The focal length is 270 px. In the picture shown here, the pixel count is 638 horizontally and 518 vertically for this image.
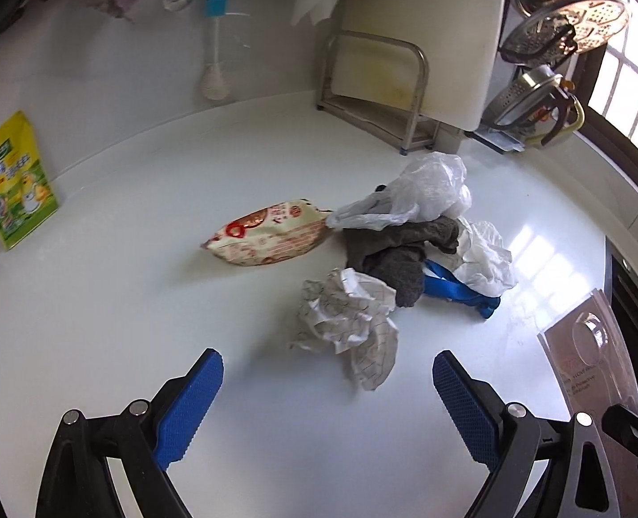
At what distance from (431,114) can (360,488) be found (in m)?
0.40

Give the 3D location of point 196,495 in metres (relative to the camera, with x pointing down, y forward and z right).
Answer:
(0.133, 0.100, -0.073)

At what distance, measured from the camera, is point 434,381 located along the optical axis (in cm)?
10.4

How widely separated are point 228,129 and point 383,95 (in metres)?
0.25

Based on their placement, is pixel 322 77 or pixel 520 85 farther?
pixel 322 77

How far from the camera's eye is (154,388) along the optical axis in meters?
0.14

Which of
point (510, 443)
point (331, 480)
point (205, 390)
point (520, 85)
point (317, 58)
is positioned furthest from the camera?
point (317, 58)

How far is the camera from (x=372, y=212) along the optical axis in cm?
17.5

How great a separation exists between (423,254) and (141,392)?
0.23 m

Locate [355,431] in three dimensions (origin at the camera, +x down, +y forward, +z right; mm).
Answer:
(101, 137, 21)

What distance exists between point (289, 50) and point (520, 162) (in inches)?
20.57

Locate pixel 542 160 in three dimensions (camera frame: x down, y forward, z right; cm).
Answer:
(-25.1, 46.2, 53.3)

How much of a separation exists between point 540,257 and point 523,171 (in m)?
0.29

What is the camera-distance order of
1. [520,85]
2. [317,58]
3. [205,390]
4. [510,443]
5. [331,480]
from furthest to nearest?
[317,58] → [520,85] → [331,480] → [205,390] → [510,443]

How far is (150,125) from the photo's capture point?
31.7 cm

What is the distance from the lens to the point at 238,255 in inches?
7.76

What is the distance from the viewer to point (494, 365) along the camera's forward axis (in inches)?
6.56

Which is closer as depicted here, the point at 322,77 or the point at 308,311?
the point at 308,311

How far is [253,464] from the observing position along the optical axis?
11.9cm

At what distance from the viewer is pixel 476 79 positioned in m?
0.24

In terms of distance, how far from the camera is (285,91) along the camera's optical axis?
0.42m

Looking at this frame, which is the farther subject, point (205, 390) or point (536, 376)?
point (536, 376)

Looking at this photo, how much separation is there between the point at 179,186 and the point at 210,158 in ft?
0.22
